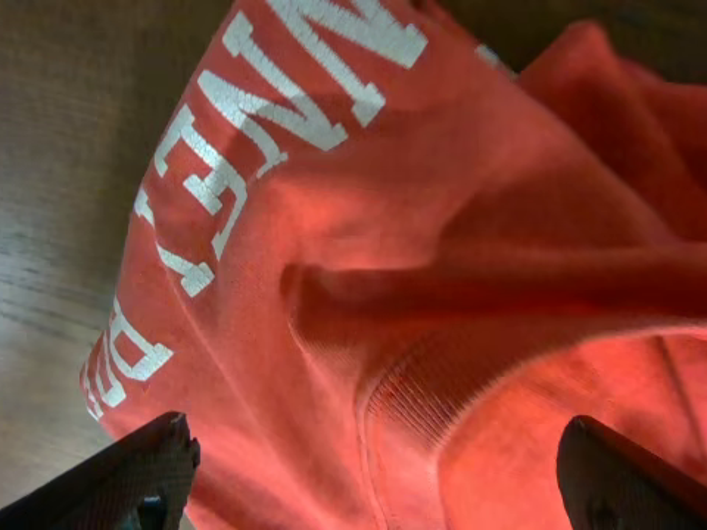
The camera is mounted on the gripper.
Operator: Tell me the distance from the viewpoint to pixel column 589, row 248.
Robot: 11.5 cm
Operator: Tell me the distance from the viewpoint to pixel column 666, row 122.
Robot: 12.7 cm
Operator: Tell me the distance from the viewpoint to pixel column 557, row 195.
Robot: 11.4 cm
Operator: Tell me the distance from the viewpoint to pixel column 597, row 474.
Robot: 7.8 cm
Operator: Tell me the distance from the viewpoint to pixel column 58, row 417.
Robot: 23.8 cm
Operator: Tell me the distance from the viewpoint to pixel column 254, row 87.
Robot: 12.4 cm
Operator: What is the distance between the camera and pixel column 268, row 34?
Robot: 11.9 cm
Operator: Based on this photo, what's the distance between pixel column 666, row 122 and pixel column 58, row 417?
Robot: 28.0 cm
